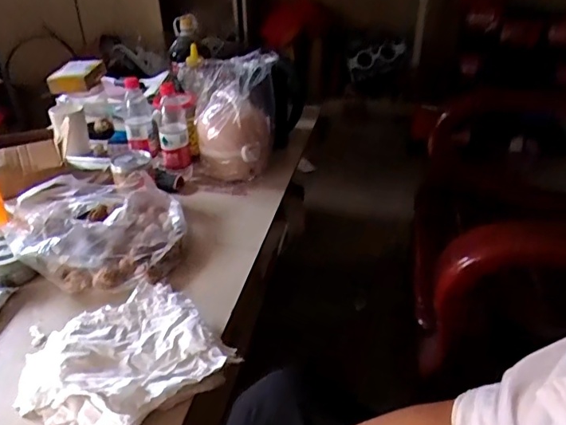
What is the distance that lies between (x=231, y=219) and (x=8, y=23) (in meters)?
1.641

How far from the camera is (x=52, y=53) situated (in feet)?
6.732

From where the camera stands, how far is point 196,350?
63.3cm

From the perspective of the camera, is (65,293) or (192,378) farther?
(65,293)

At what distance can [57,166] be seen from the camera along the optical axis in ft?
3.237

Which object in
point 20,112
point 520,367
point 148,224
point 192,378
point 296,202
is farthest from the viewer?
point 20,112

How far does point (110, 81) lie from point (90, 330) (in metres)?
0.960

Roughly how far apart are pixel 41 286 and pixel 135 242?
0.538 feet

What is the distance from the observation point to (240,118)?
997mm

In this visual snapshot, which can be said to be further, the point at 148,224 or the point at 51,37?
the point at 51,37

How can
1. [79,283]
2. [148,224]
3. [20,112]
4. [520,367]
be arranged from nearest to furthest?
[520,367], [79,283], [148,224], [20,112]

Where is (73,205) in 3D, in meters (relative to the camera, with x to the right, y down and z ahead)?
(-0.401, -0.014, 0.911)

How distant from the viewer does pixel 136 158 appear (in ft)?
3.087

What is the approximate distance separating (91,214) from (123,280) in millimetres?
193

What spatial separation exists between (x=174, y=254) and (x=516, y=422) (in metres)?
0.610

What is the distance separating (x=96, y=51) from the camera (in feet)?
6.829

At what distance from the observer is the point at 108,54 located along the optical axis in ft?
6.826

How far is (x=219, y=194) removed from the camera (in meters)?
1.006

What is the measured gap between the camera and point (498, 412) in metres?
0.346

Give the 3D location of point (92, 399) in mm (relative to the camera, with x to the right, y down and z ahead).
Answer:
(-229, 225, 574)

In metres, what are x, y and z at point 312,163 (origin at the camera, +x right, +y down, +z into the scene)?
(0.127, -0.213, 2.098)

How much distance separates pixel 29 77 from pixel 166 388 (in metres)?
1.971

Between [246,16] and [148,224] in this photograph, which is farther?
[246,16]
